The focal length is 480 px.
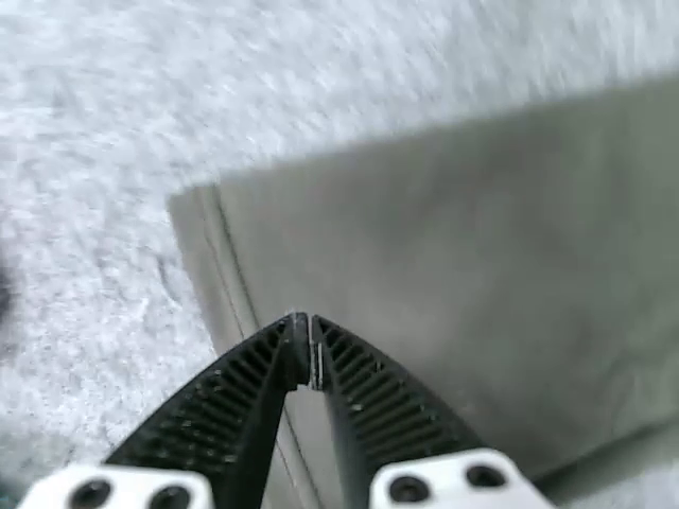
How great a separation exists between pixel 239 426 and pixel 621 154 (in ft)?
0.609

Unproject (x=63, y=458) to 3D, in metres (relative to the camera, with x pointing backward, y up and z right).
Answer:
(-0.191, -0.083, -0.104)

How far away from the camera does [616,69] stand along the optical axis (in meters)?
0.191

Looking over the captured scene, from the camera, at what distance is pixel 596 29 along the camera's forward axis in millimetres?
190

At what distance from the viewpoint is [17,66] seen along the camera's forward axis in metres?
0.186

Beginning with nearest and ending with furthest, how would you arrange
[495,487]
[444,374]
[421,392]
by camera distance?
[495,487] → [421,392] → [444,374]

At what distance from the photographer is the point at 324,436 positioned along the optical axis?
18.4 centimetres

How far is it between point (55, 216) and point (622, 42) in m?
0.233

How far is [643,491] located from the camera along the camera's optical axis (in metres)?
0.196

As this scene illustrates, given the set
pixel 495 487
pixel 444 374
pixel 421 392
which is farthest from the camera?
pixel 444 374

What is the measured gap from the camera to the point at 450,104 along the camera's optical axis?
0.190 metres

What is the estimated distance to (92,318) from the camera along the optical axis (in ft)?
0.620

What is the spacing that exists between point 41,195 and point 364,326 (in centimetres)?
13.4

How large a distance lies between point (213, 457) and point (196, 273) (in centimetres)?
11.5

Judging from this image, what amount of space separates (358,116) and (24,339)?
0.157m

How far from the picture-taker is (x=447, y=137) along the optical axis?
19.1cm

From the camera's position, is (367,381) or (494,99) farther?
(494,99)

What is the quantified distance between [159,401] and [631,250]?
201 millimetres

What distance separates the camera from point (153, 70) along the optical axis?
0.187 metres

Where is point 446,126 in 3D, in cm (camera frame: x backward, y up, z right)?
(-19.0, 4.8, 4.7)

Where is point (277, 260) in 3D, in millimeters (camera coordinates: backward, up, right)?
(-186, -4, -19)

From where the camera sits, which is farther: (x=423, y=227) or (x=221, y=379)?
(x=423, y=227)

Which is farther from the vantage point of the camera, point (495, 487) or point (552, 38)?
point (552, 38)
